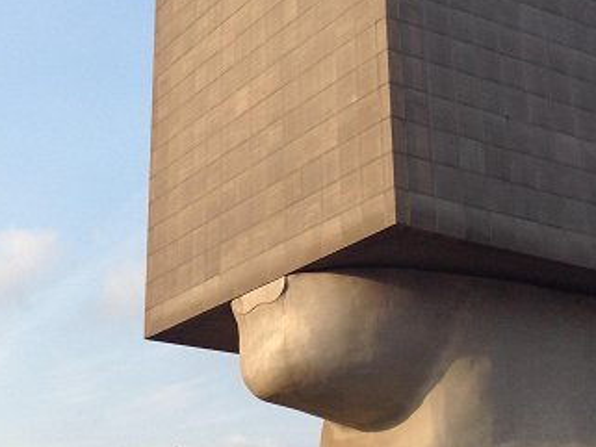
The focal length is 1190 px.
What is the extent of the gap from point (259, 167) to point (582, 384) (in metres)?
10.5

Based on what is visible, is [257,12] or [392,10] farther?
[257,12]

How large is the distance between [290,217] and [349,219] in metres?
2.81

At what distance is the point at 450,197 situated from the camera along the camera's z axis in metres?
28.9

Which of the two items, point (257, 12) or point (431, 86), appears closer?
point (431, 86)

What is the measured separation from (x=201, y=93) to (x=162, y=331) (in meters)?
7.60

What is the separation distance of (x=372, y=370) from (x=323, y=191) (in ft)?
15.2

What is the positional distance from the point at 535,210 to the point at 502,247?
1668 millimetres

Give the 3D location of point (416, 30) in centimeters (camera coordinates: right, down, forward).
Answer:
(300, -489, 3019)

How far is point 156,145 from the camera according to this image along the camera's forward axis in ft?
130

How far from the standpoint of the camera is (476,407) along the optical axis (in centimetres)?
3043

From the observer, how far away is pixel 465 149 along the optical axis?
2973 cm

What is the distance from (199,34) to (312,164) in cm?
951

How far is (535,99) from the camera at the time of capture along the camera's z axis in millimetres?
31921

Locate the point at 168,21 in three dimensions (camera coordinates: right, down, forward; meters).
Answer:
(-4.52, -7.05, 40.95)

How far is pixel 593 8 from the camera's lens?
34398 millimetres

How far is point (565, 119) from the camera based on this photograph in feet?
106

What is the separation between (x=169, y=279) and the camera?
121ft

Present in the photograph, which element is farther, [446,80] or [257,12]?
[257,12]

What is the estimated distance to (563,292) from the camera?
33.0 metres

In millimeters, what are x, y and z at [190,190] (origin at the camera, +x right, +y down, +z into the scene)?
(-3352, -1042, 36777)
